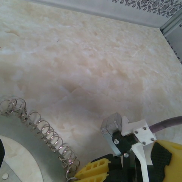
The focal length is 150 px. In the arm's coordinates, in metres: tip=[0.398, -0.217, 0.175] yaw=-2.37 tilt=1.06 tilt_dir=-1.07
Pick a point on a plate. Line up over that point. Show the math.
Plate: pixel (29, 152)
Where the gripper would land: (30, 166)
Offset right in the image ≈ -0.004 m
Offset up in the image ≈ 0.019 m
Image right, in the arm's axes = (cos(yaw), sin(yaw)) = (cos(-2.37), sin(-2.37)) = (-0.717, -0.697)
Image up, in the arm's axes = (-sin(yaw), cos(yaw)) = (0.697, -0.717)
Move = offset right · image right + offset up · image up = -0.004 · (-0.717, -0.697) + 0.019 · (0.697, -0.717) = (0.016, -0.011) m
New position = tip + move = (0.398, -0.217) + (0.016, -0.011) = (0.414, -0.228) m
Distance to move = √(0.016² + (-0.011)²) = 0.019 m
Already lined up (within 0.02 m)? 0.019 < 0.02, so yes
